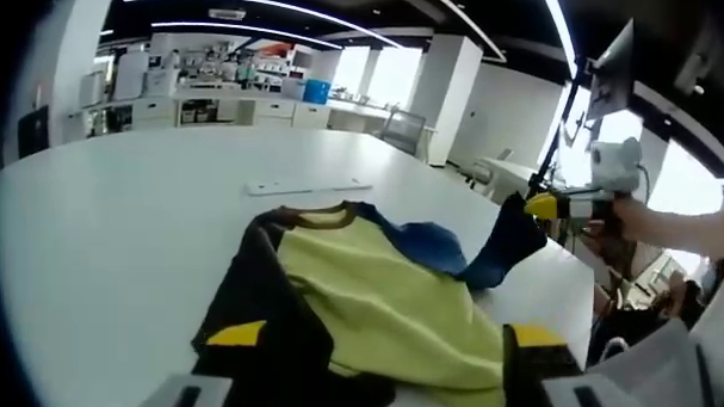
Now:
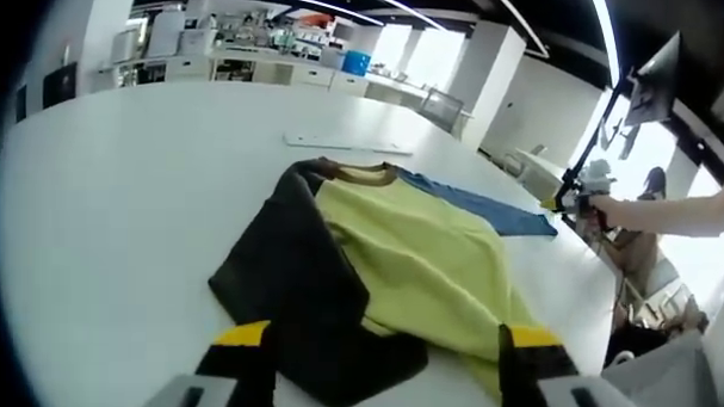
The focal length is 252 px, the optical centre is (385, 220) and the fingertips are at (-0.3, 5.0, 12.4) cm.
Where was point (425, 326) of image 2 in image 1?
[389, 365]
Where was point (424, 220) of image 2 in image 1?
[382, 259]
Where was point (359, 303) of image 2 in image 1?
[325, 349]
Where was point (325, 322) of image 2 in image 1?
[296, 369]
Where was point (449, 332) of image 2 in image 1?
[413, 368]
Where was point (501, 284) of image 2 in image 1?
[461, 314]
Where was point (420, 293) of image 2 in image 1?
[381, 334]
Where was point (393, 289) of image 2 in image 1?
[355, 333]
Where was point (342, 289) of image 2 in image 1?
[308, 337]
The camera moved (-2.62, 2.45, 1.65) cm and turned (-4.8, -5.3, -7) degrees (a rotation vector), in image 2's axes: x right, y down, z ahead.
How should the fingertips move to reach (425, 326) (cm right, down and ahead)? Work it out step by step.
Match in image 1: (389, 365)
Lens distortion: too large to triangulate
Depth by eye: about 18.1 cm
Right of the camera: about 3.1 cm
Down from the camera: about 8.2 cm
Offset = (right, down, depth) - fingertips = (3.1, 8.2, 18.1) - (-0.3, 5.0, 12.4) = (3.4, 3.2, 5.7) cm
Is that point where the fingertips would close? no
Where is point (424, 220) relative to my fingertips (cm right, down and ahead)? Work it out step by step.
Match in image 1: (382, 259)
Lens distortion: small
Corrected for the turn = (382, 259) rotated by (4.8, 5.3, 7) degrees = (402, 238)
Shift in x = 402 - 424 = -22 px
Pixels from centre = 402 - 385 = 17 px
Depth = (focal length * move right - pixels from centre * move ahead) / shift = (252 * (-2.62) - 17 * 1.65) / (-22) = (-660.24 - 28.05) / (-22) = -688.29 / (-22) = 31.3 cm
Right of the camera = (x - centre x) * depth / focal length = (424 - 385) * 31.3 / 252 = 4.8 cm
Down from the camera = (y - centre y) * depth / focal length = (220 - 220) * 31.3 / 252 = 0.0 cm
Offset = (right, down, depth) - fingertips = (4.8, 0.0, 31.3) - (-0.3, 5.0, 12.4) = (5.1, -5.0, 18.9) cm
Is that point where the fingertips would close? no
